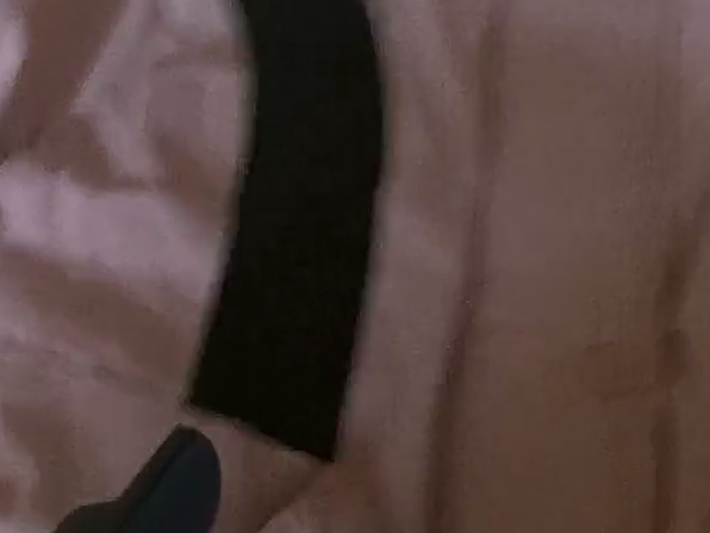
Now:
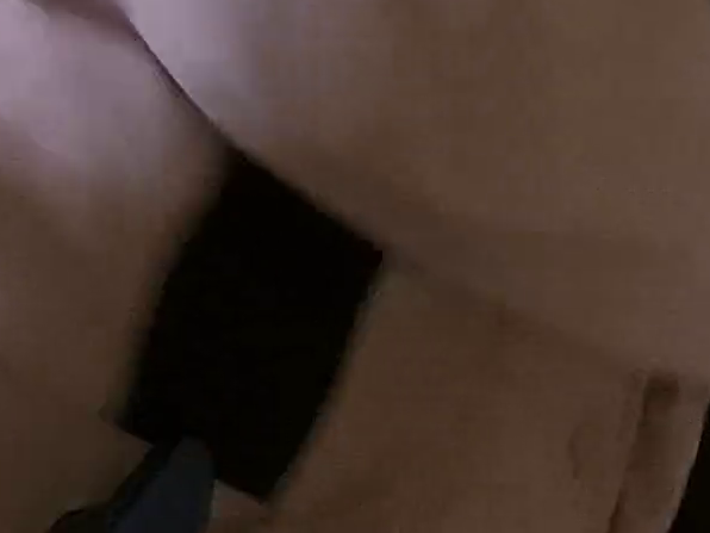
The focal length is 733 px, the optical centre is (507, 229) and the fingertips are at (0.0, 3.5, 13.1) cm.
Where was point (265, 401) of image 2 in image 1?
[301, 379]
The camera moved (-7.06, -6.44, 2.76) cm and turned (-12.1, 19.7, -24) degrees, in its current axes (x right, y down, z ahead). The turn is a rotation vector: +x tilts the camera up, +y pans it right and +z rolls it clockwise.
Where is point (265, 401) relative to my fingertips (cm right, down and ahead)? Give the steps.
In image 1: (301, 379)
Lens distortion: noticeable, but triangulation still works here
Corrected for the turn = (301, 379) rotated by (12.1, -19.7, 24) degrees = (-24, 66)
Shift in y = 66 − 401 = -335 px
Pixels from centre = 66 − 229 = -163 px
Depth = (focal length × move down − pixels from centre × move ahead) / shift = (733 × (-6.44) − (-163) × 2.76) / (-335) = (-4720.52 − (-449.88)) / (-335) = -4270.64 / (-335) = 12.7 cm
Right of the camera ≈ -4.5 cm
Down from the camera ≈ 3.2 cm
Offset = (right, down, depth) − fingertips = (-4.5, 3.2, 12.7) − (0.0, 3.5, 13.1) = (-4.5, -0.3, -0.4) cm
Would the fingertips close on that exact spot? maybe
